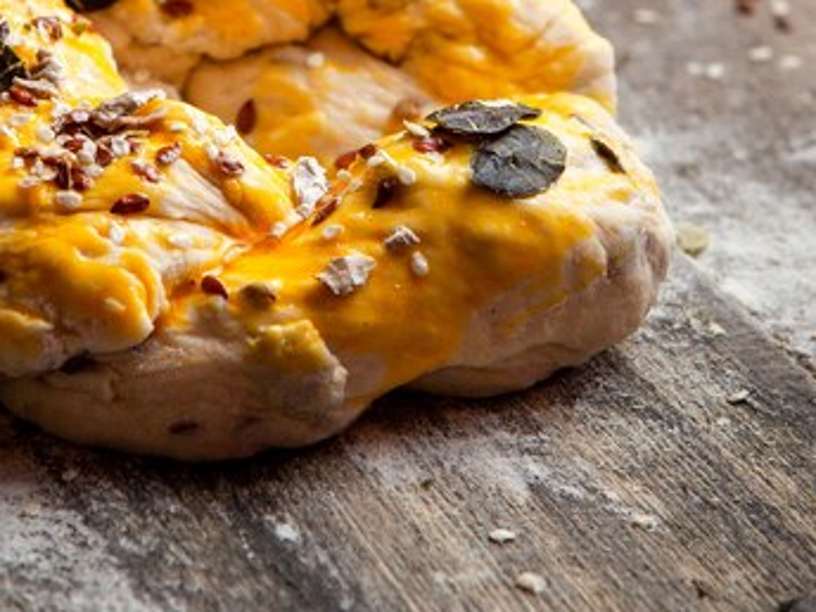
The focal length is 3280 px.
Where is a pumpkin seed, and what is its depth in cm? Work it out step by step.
Position in the image: (482, 117)
Edges: (430, 124), (542, 112)
Apparent size = √((542 − 430)² + (124 − 112)²) = 113 px
Physical size ≈ 1.3 cm
Depth = focal length × physical size ÷ apparent size = 3280 × 1.3 ÷ 113 = 37.7 cm
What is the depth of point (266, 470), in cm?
36.4
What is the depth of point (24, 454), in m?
0.365
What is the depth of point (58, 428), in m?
0.365
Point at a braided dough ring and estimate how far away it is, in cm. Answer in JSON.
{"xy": [205, 176], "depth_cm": 37.2}
